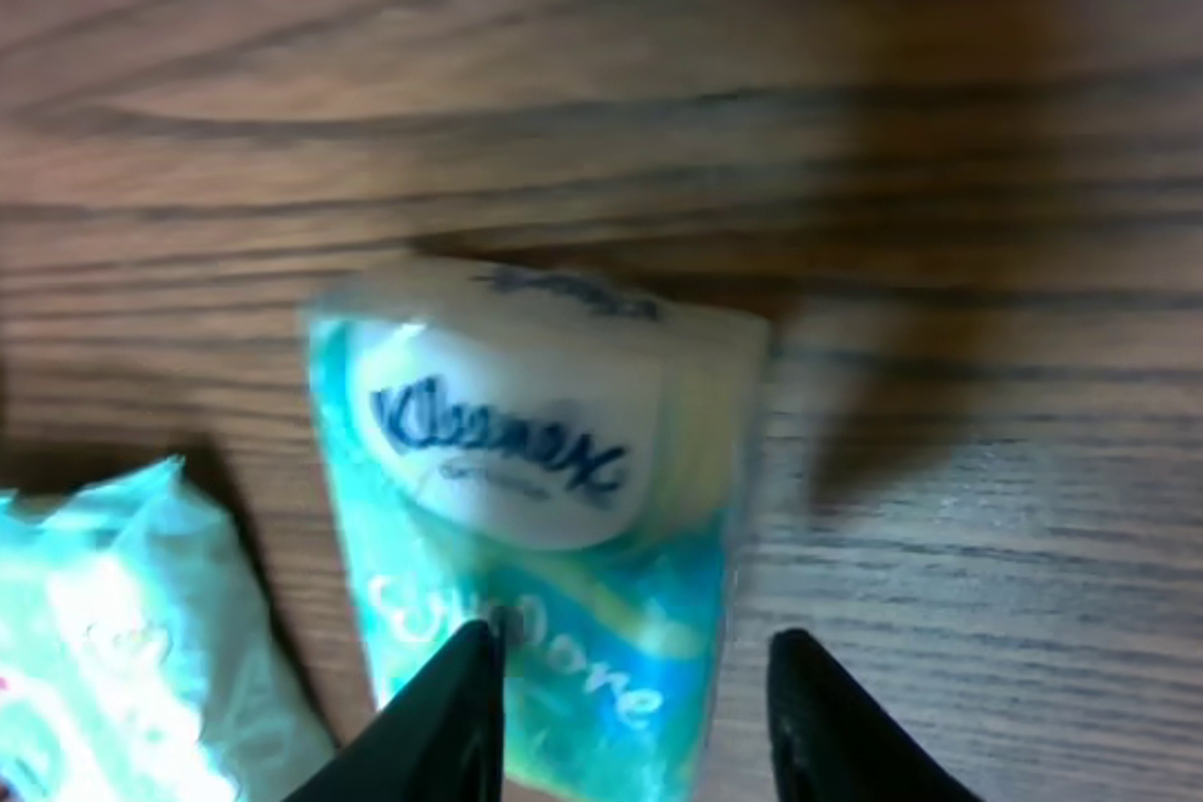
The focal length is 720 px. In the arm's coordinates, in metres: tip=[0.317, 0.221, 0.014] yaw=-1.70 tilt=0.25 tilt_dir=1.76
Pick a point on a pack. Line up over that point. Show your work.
Pack: pixel (533, 513)
Where the gripper would land: (658, 661)
Gap right in the picture ≈ -0.014 m
Gap up in the picture ≈ 0.023 m
Picture right, in the arm's axes = (cos(yaw), sin(yaw)) = (cos(-1.70), sin(-1.70)) = (-0.129, -0.992)
Picture up, in the arm's axes = (-sin(yaw), cos(yaw)) = (0.992, -0.129)
Move = gap right × picture right + gap up × picture up = -0.014 × (-0.129, -0.992) + 0.023 × (0.992, -0.129) = (0.025, 0.011) m
New position = tip + move = (0.317, 0.221) + (0.025, 0.011) = (0.342, 0.232) m
Length of the move = √(0.025² + 0.011²) = 0.027 m
Already lined up (within 0.02 m)? 0.027 ≥ 0.02, so no
